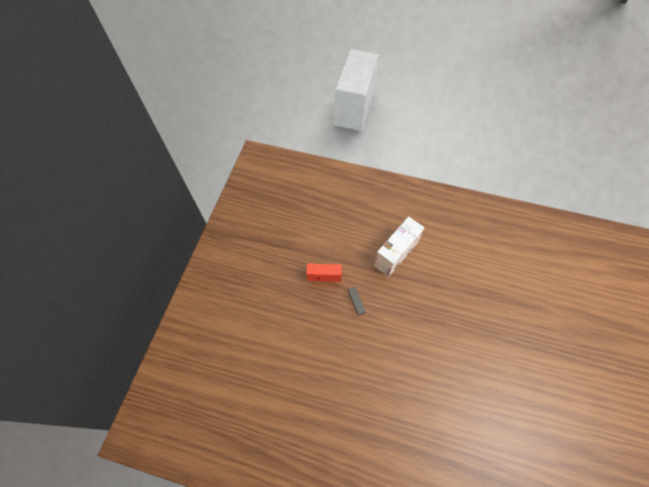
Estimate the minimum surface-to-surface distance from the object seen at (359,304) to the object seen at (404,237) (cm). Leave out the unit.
5.9
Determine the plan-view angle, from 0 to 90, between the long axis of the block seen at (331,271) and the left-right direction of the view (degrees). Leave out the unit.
2
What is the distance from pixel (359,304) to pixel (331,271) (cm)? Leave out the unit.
7.8
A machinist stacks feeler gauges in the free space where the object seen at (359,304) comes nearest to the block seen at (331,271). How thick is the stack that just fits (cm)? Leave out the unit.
2.1
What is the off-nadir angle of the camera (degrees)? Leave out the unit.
27
